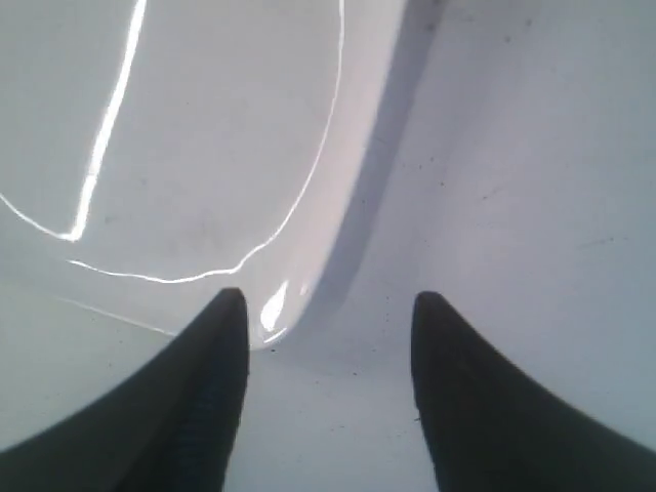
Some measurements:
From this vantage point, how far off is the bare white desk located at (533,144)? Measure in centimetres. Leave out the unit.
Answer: 23.9
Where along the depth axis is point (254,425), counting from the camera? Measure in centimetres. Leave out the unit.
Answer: 27.5
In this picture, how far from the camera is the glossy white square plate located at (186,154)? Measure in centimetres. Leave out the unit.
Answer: 25.9
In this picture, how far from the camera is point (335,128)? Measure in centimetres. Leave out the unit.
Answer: 24.8
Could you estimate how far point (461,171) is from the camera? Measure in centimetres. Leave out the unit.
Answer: 24.4
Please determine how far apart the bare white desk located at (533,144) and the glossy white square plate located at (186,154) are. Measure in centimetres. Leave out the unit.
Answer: 17.0
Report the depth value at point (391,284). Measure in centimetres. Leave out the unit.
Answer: 25.6
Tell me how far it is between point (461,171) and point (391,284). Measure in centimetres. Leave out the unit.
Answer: 6.6
